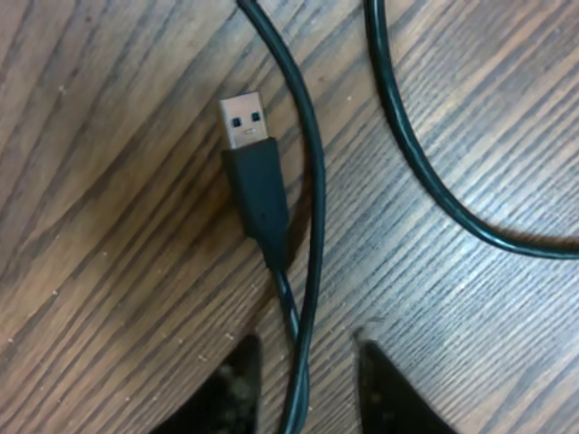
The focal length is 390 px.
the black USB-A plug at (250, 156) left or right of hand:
left
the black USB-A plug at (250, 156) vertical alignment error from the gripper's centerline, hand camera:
0.04 metres up
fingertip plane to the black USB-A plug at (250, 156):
0.03 metres
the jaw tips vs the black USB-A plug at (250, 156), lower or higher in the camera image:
lower
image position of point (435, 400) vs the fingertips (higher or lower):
lower
